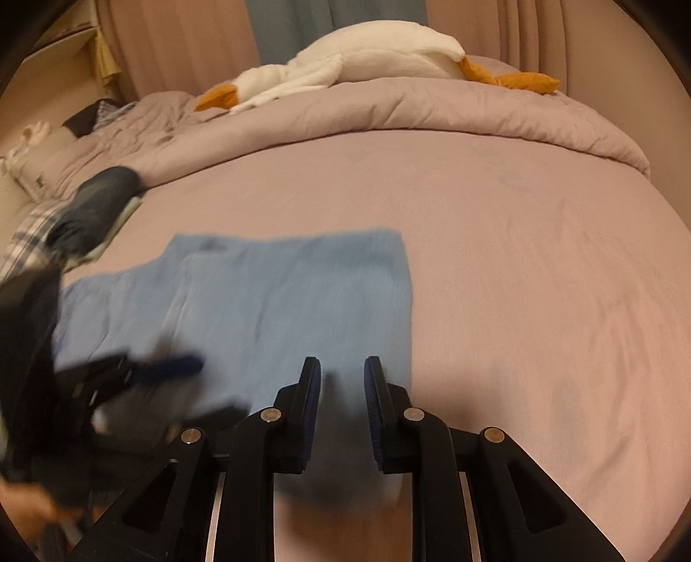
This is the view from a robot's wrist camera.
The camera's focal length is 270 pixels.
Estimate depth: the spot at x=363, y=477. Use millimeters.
117

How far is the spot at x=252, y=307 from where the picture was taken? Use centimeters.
19.7

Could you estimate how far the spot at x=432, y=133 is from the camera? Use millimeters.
356

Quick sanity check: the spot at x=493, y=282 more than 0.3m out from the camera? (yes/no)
no

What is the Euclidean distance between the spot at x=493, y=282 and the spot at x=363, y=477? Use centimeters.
16.0

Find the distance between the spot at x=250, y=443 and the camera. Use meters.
0.063

